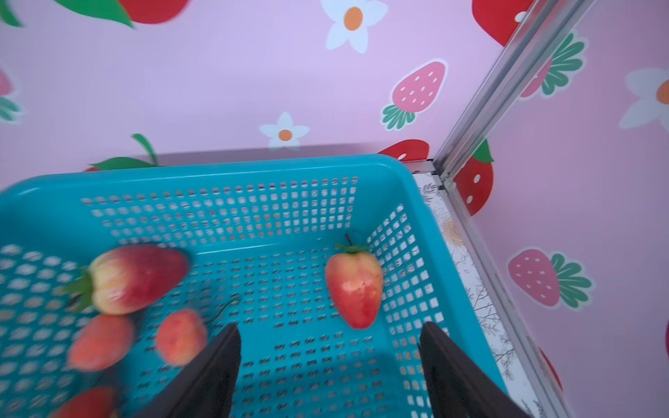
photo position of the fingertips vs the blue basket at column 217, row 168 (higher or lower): lower
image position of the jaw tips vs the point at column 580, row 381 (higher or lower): higher
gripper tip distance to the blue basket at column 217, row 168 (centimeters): 18.0
